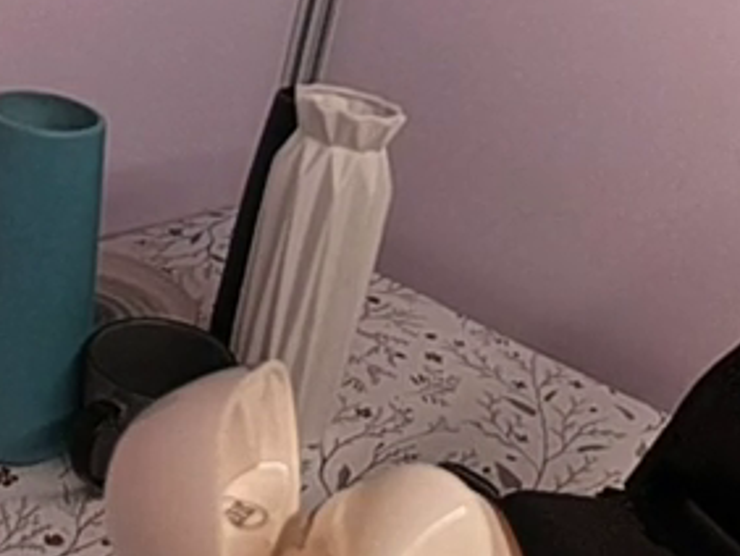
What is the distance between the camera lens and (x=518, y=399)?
0.75m

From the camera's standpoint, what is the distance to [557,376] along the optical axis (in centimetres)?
81.1

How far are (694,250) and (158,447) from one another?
0.77m

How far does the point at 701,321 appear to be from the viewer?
79.6 centimetres

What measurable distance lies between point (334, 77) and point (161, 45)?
0.762ft

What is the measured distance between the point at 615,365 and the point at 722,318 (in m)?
0.12

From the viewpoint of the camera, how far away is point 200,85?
86.6 centimetres

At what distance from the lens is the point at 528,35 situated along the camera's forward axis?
2.732 ft

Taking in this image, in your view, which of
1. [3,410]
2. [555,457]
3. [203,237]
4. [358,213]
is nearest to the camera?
[3,410]

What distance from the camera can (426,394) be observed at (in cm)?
72.4

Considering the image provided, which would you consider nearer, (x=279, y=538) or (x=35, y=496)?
(x=279, y=538)

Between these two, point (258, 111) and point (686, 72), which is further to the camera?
point (258, 111)

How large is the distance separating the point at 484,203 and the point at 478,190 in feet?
0.05

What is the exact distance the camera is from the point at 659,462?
266 mm

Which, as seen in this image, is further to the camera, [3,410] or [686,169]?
[686,169]

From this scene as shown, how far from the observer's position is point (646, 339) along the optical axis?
831mm

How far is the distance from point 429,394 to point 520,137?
288 mm

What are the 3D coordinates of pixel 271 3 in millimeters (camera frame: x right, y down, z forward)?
(-104, -285, 902)

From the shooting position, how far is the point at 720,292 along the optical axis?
0.78 metres

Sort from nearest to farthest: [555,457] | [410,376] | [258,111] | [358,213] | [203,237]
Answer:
1. [358,213]
2. [555,457]
3. [410,376]
4. [203,237]
5. [258,111]

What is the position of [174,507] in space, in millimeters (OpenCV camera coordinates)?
(-19, 22, 83)

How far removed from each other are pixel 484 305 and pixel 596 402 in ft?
0.61

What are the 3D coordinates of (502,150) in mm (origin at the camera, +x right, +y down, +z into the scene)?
(132, -126, 876)
